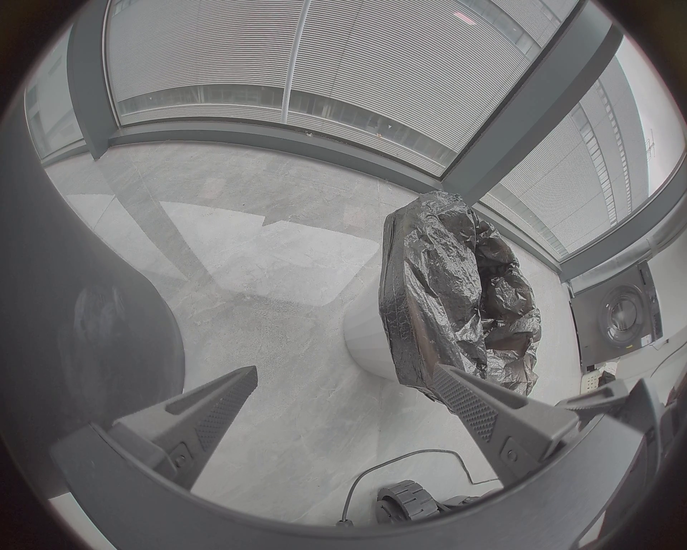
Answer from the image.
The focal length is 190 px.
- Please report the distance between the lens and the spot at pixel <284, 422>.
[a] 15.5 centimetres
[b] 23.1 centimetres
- [b] 23.1 centimetres
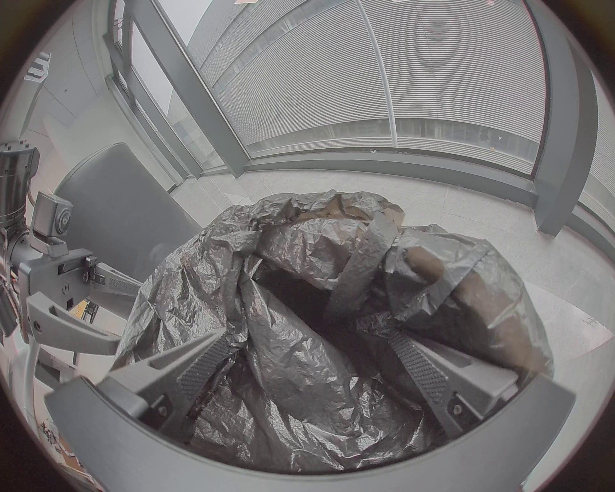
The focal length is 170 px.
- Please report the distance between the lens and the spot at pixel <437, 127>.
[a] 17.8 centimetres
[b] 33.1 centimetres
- [b] 33.1 centimetres
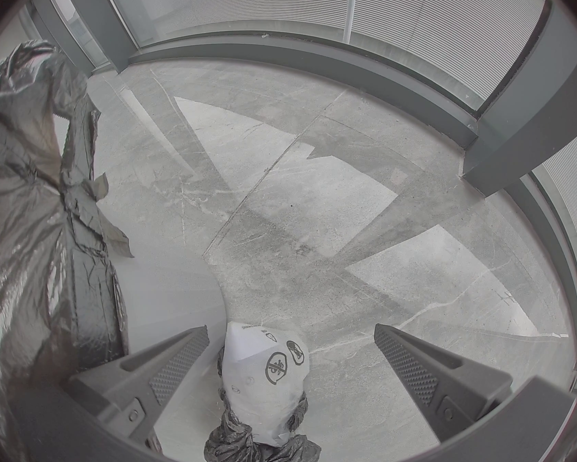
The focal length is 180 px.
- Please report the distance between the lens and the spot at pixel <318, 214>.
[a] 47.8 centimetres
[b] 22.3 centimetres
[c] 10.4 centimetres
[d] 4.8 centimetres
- [b] 22.3 centimetres
